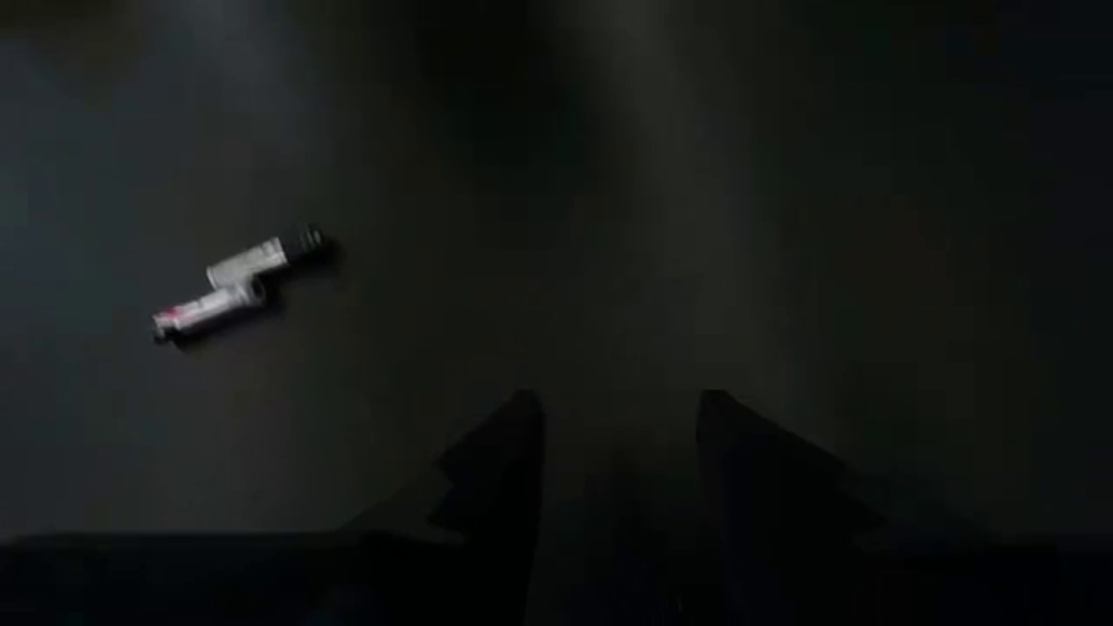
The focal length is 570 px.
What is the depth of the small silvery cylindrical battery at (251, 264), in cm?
20.9
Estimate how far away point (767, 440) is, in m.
0.08
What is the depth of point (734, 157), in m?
0.17
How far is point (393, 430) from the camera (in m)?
0.17
